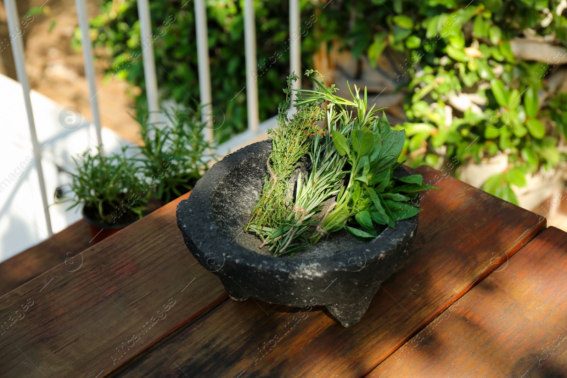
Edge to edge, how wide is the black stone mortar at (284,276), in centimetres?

18.4

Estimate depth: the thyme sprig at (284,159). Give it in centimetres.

73.9

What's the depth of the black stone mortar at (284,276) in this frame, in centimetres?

63.5

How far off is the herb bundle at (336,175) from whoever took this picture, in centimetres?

73.5

